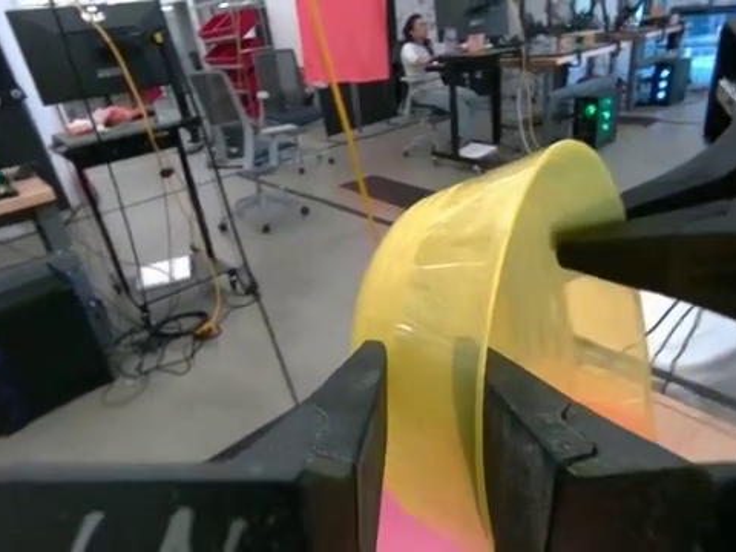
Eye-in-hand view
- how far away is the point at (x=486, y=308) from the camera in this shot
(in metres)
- 0.09 m
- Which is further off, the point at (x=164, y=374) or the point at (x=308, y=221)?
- the point at (x=308, y=221)
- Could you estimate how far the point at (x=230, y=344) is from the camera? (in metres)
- 2.41 m
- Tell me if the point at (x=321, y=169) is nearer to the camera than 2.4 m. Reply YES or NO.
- NO
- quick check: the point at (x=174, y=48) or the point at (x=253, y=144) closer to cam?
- the point at (x=174, y=48)
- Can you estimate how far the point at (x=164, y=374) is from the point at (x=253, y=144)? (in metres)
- 1.76 m
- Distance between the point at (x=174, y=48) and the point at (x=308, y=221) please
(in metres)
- 1.59 m
